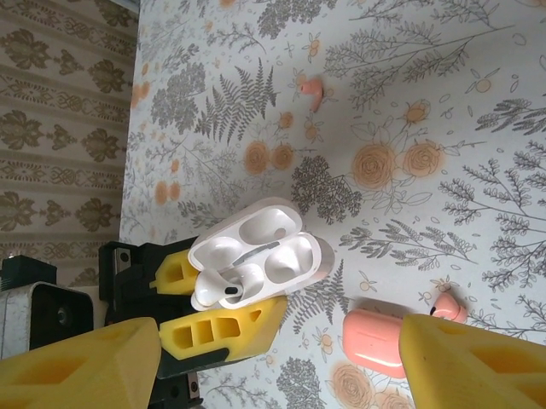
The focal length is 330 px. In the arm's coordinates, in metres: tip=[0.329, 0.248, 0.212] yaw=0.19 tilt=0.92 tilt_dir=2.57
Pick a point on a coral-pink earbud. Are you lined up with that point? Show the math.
Coral-pink earbud: pixel (446, 307)
Where the gripper would land, going straight down: (467, 280)
Offset right in the picture ≈ -0.012 m
Offset up in the picture ≈ -0.018 m
Picture right, in the arm's axes = (cos(yaw), sin(yaw)) = (cos(0.19), sin(0.19)) = (0.982, 0.189)
Picture up, in the arm's axes = (-sin(yaw), cos(yaw)) = (-0.189, 0.982)
Move = offset right · picture right + offset up · picture up = -0.012 · (0.982, 0.189) + (-0.018) · (-0.189, 0.982) = (-0.008, -0.020) m
Target = tip + move = (0.329, 0.248) + (-0.008, -0.020) = (0.321, 0.228) m
Distance to move = √((-0.008)² + (-0.020)²) = 0.022 m
Lined up (within 0.02 m)? 0.022 ≥ 0.02, so no
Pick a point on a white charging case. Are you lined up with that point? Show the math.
White charging case: pixel (287, 260)
Where the gripper would land, going straight down: (467, 280)
Offset right in the picture ≈ -0.038 m
Offset up in the picture ≈ 0.019 m
Picture right, in the arm's axes = (cos(yaw), sin(yaw)) = (cos(0.19), sin(0.19)) = (0.982, 0.189)
Picture up, in the arm's axes = (-sin(yaw), cos(yaw)) = (-0.189, 0.982)
Move = offset right · picture right + offset up · picture up = -0.038 · (0.982, 0.189) + 0.019 · (-0.189, 0.982) = (-0.041, 0.011) m
Target = tip + move = (0.329, 0.248) + (-0.041, 0.011) = (0.288, 0.259) m
Distance to move = √((-0.041)² + 0.011²) = 0.042 m
Lined up (within 0.02 m)? 0.042 ≥ 0.02, so no
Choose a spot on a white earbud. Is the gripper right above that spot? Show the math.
White earbud: pixel (213, 289)
Where the gripper would land, going straight down: (467, 280)
Offset right in the picture ≈ -0.064 m
Offset up in the picture ≈ 0.005 m (measured parallel to the ground, though from here the point appears below the landing spot)
Picture right, in the arm's axes = (cos(yaw), sin(yaw)) = (cos(0.19), sin(0.19)) = (0.982, 0.189)
Picture up, in the arm's axes = (-sin(yaw), cos(yaw)) = (-0.189, 0.982)
Move = offset right · picture right + offset up · picture up = -0.064 · (0.982, 0.189) + 0.005 · (-0.189, 0.982) = (-0.064, -0.007) m
Target = tip + move = (0.329, 0.248) + (-0.064, -0.007) = (0.265, 0.241) m
Distance to move = √((-0.064)² + (-0.007)²) = 0.064 m
Lined up (within 0.02 m)? 0.064 ≥ 0.02, so no
